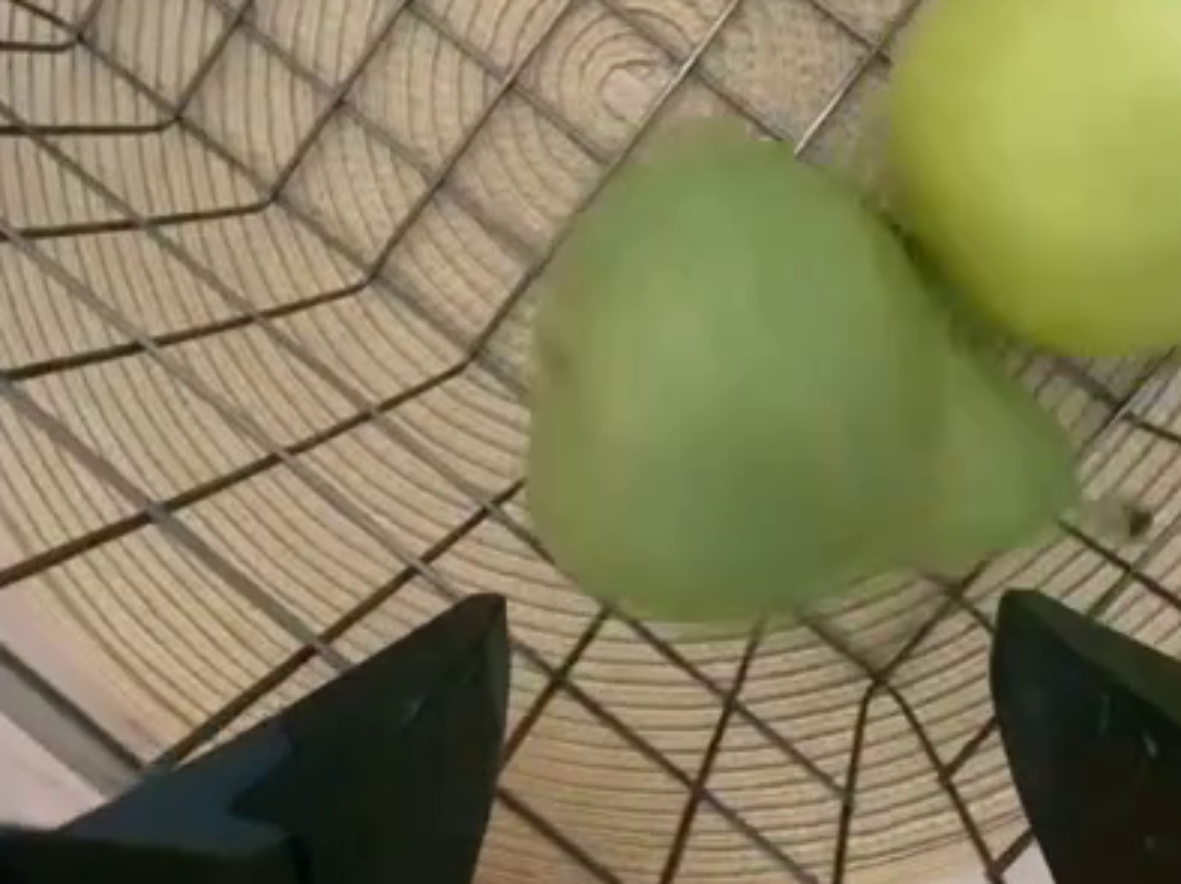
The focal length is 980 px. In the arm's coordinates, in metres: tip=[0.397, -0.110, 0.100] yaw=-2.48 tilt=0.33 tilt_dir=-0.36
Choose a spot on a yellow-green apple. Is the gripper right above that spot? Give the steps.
Yellow-green apple: at (1137, 121)
Spot straight below the gripper: (789, 521)
Error right in the picture: about 0.047 m
Error up in the picture: about 0.061 m
Picture right, in the arm's axes = (cos(yaw), sin(yaw)) = (cos(-2.48), sin(-2.48)) = (-0.789, -0.614)
Picture up, in the arm's axes = (-sin(yaw), cos(yaw)) = (0.614, -0.789)
Move = error right * picture right + error up * picture up = 0.047 * (-0.789, -0.614) + 0.061 * (0.614, -0.789) = (0.000, -0.077) m
Target = tip + move = (0.397, -0.110) + (0.000, -0.077) = (0.397, -0.187) m
Length of the move = sqrt(0.000^2 + (-0.077)^2) = 0.077 m
Lined up (within 0.02 m)? 0.077 >= 0.02, so no
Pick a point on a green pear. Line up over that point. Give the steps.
Green pear: at (759, 391)
Spot straight below the gripper: (789, 521)
Error right in the picture: about -0.001 m
Error up in the picture: about 0.027 m
Picture right, in the arm's axes = (cos(yaw), sin(yaw)) = (cos(-2.48), sin(-2.48)) = (-0.789, -0.614)
Picture up, in the arm's axes = (-sin(yaw), cos(yaw)) = (0.614, -0.789)
Move = error right * picture right + error up * picture up = -0.001 * (-0.789, -0.614) + 0.027 * (0.614, -0.789) = (0.017, -0.021) m
Target = tip + move = (0.397, -0.110) + (0.017, -0.021) = (0.414, -0.131) m
Length of the move = sqrt(0.017^2 + (-0.021)^2) = 0.027 m
Already lined up (within 0.02 m)? 0.027 >= 0.02, so no
